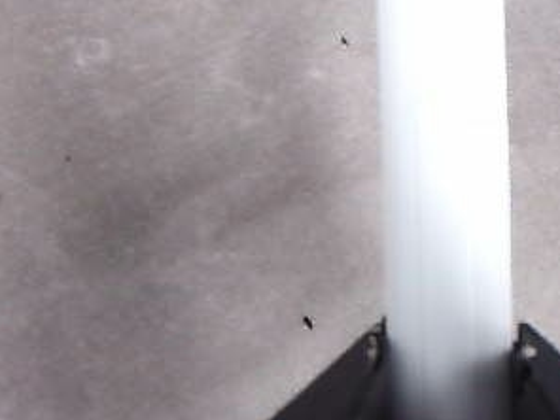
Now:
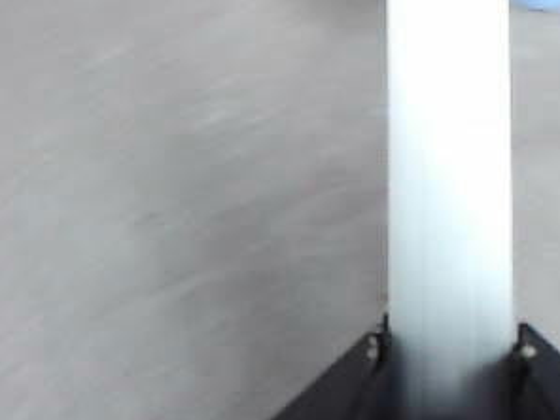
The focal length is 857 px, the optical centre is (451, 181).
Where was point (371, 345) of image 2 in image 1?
on the gripper
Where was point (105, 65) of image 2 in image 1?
out of view
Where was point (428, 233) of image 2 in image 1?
moved
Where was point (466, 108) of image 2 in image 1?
moved
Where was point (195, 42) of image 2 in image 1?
out of view
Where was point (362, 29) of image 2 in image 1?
out of view
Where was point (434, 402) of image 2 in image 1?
moved
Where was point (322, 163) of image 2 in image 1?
[244, 138]
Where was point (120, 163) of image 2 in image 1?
out of view
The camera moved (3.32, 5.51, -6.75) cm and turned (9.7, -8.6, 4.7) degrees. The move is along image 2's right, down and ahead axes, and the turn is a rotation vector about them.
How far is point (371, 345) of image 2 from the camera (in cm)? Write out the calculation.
Same point in image 1: it moves with the camera, so can't triangulate
Estimated depth ≈ 12.1 cm
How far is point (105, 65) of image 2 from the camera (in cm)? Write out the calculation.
Same point in image 1: out of view, so can't triangulate
Estimated depth ≈ 45.0 cm
